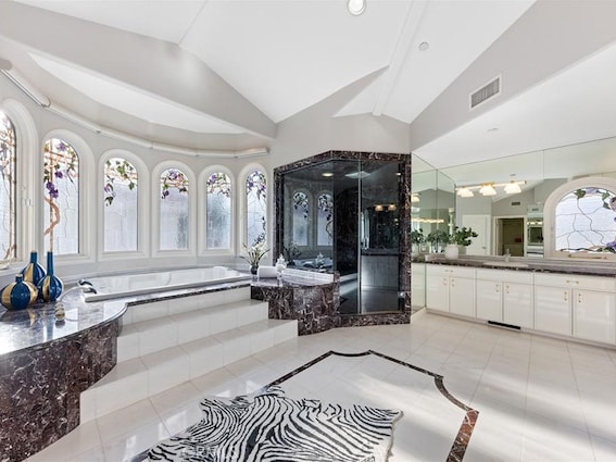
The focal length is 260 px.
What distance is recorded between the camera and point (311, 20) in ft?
8.86

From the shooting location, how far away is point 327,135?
373 centimetres

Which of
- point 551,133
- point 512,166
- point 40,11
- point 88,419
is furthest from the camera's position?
point 512,166

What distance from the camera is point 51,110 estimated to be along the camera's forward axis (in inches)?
117

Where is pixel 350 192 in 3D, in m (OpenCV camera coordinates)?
(0.63, -0.56, 3.88)

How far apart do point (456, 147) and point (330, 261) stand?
237cm

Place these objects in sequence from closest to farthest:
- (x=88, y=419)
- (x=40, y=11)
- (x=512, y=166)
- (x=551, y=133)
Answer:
(x=88, y=419) → (x=40, y=11) → (x=551, y=133) → (x=512, y=166)

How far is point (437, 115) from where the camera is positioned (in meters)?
3.33

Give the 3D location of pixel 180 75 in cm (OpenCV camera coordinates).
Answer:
(-152, -186, 315)

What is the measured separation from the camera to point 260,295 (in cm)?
338

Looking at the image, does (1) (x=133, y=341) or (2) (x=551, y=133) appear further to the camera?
(2) (x=551, y=133)

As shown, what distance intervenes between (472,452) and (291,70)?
13.1 ft

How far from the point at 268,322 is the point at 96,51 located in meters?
3.26

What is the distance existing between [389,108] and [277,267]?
2.71 m

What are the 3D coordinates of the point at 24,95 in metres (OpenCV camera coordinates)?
(-2.88, -1.38, 2.69)

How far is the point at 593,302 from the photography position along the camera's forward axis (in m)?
2.94

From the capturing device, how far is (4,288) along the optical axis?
2090 millimetres

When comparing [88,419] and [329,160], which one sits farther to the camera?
[329,160]

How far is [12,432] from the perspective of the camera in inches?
56.6

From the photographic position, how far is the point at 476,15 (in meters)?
2.36

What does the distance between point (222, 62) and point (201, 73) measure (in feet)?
0.99

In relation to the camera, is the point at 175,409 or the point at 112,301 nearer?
the point at 175,409

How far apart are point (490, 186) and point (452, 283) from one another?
1.66 metres
